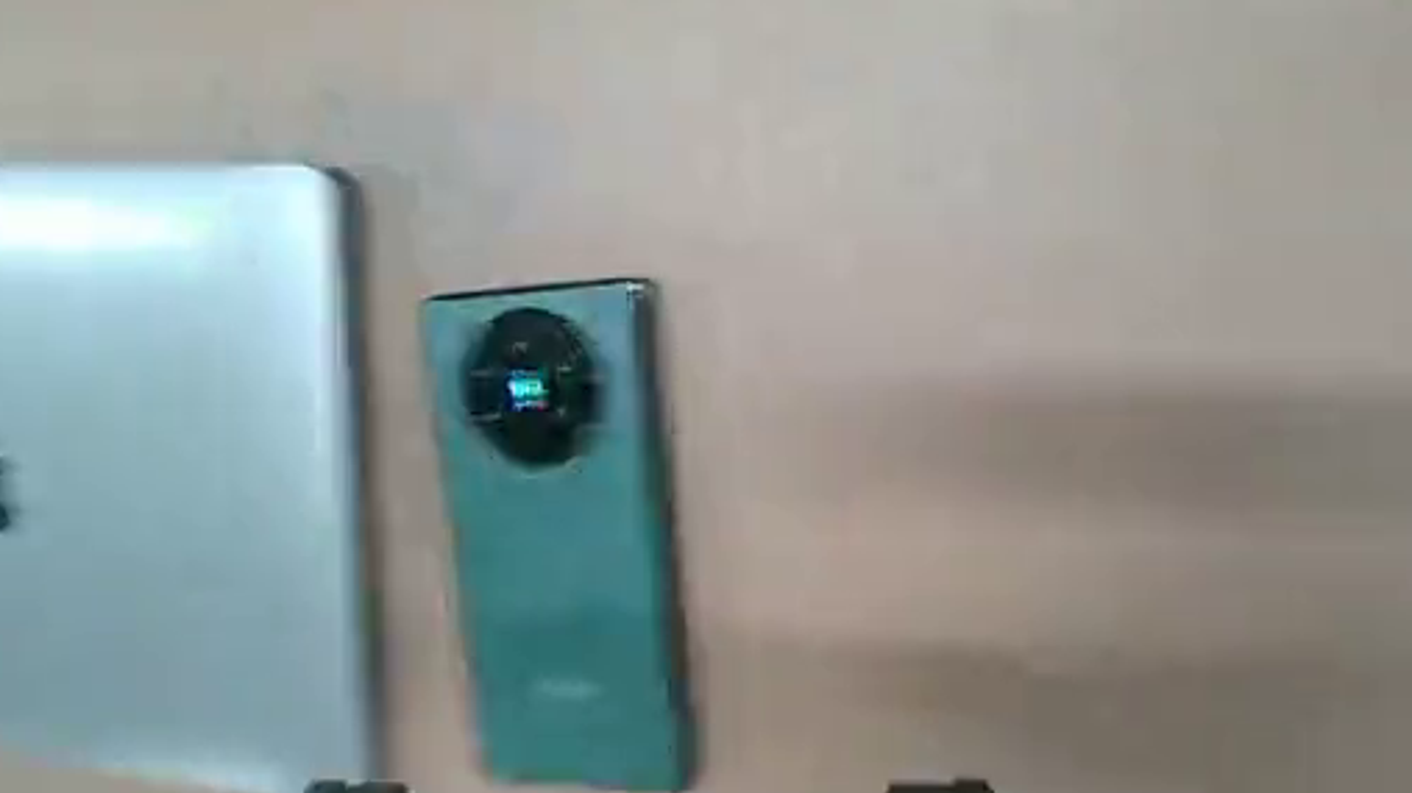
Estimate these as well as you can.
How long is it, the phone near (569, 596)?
152 mm
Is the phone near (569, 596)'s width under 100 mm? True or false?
true
